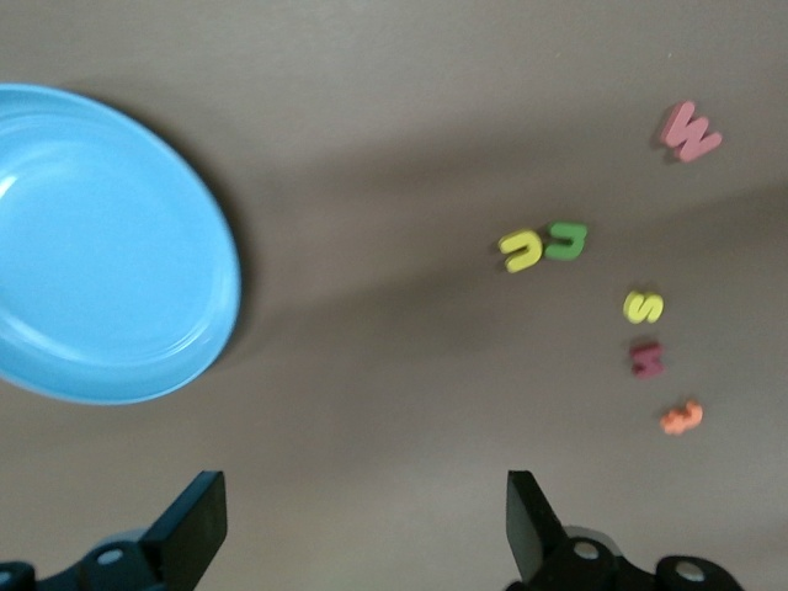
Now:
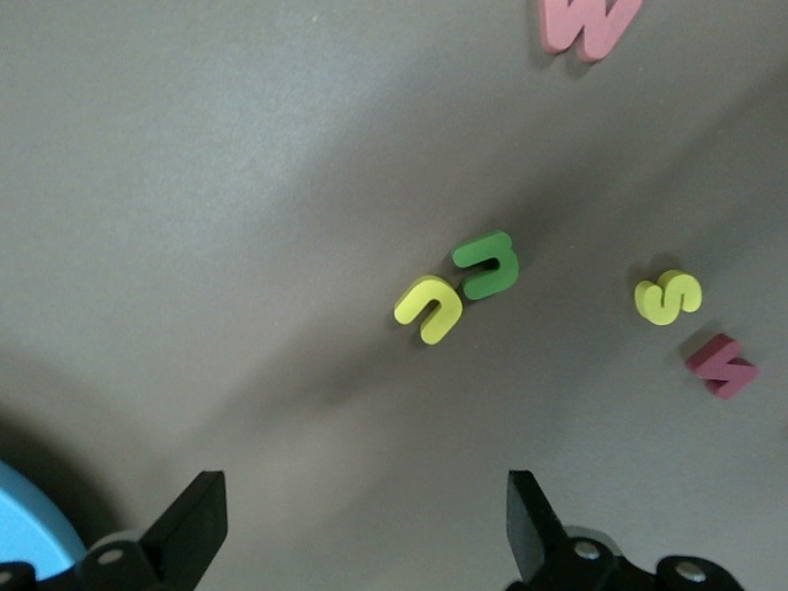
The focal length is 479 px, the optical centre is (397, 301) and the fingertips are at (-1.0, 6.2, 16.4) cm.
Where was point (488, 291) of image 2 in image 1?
[557, 256]
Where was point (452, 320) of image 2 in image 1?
[529, 263]
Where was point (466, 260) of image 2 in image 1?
[556, 232]
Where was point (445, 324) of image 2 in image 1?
[523, 263]
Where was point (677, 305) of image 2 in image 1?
[645, 314]
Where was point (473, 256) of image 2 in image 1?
[561, 232]
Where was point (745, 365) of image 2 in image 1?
[658, 364]
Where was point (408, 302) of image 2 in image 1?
[512, 240]
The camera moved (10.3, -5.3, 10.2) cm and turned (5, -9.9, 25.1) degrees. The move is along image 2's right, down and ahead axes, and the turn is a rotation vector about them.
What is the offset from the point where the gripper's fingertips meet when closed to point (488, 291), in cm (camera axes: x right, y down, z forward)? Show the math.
Match in image 1: (557, 256)
Lens distortion: small
With the camera's turn undone = (557, 256) rotated by (-5, 9.9, -25.1) degrees = (622, 209)
Shift in x = 622 − 488 = 134 px
Pixels from centre = 622 − 397 = 225 px
Depth = (focal length × move right − pixels from centre × move ahead) / shift = (479 × 10.3 − 225 × 10.2) / 134 = (4933.7 − 2295) / 134 = 2638.7 / 134 = 19.7 cm
Right of the camera = (x − centre x) × depth / focal length = (488 − 397) × 19.7 / 479 = 3.7 cm
Down from the camera = (y − centre y) × depth / focal length = (291 − 301) × 19.7 / 479 = -0.4 cm
Offset = (right, down, depth) − fingertips = (3.7, -0.4, 19.7) − (-1.0, 6.2, 16.4) = (4.7, -6.6, 3.3) cm
Is that point where the fingertips would close? no
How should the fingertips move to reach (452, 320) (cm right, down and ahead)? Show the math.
Match in image 1: (529, 263)
Lens distortion: small
With the camera's turn undone = (529, 263) rotated by (-5, 9.9, -25.1) degrees = (597, 229)
Shift in x = 597 − 452 = 145 px
Pixels from centre = 597 − 397 = 200 px
Depth = (focal length × move right − pixels from centre × move ahead) / shift = (479 × 10.3 − 200 × 10.2) / 145 = (4933.7 − 2040) / 145 = 2893.7 / 145 = 20.0 cm
Right of the camera = (x − centre x) × depth / focal length = (452 − 397) × 20.0 / 479 = 2.3 cm
Down from the camera = (y − centre y) × depth / focal length = (320 − 301) × 20.0 / 479 = 0.8 cm
Offset = (right, down, depth) − fingertips = (2.3, 0.8, 20.0) − (-1.0, 6.2, 16.4) = (3.3, -5.4, 3.6) cm
Is that point where the fingertips would close? no
